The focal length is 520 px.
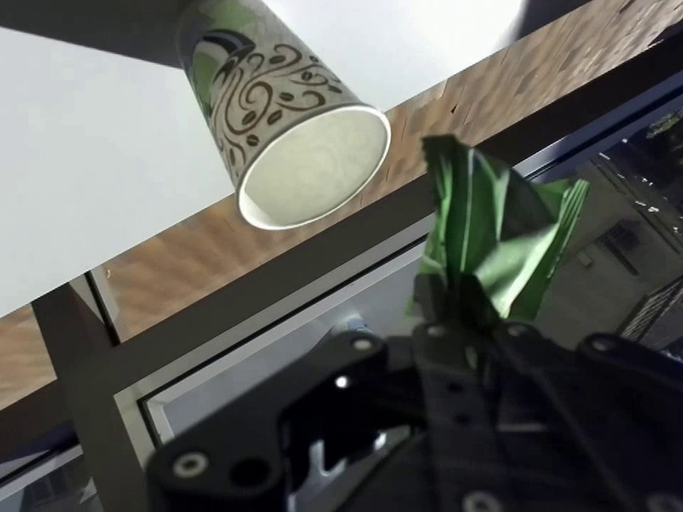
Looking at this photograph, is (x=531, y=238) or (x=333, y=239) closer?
(x=531, y=238)

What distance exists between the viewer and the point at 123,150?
34.8 cm

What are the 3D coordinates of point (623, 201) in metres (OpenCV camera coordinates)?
(1.410, -0.272, 2.587)

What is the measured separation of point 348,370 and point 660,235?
281.1 centimetres

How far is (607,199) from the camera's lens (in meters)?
2.615

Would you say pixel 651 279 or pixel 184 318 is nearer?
pixel 184 318

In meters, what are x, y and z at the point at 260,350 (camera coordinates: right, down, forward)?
(-0.098, 0.114, 0.634)

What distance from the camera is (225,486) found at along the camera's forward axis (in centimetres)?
8.4

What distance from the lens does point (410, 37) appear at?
1.299 ft

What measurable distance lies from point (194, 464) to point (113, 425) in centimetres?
51.2

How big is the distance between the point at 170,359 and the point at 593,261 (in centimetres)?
240.4

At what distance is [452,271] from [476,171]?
0.111ft

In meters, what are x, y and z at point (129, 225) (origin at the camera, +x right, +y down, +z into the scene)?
(-0.168, -0.024, 0.416)

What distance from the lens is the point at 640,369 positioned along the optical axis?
0.110 metres

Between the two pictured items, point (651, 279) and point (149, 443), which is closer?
point (149, 443)

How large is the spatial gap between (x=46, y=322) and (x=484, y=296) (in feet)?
1.784

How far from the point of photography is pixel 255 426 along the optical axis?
0.307 feet

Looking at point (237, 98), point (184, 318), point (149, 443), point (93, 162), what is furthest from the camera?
point (184, 318)

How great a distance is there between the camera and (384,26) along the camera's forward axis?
373mm

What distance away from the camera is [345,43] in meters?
0.367

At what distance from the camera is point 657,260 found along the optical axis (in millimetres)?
2434

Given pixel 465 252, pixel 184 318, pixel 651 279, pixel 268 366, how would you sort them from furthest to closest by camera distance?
pixel 651 279
pixel 268 366
pixel 184 318
pixel 465 252

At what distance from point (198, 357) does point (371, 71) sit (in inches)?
14.51
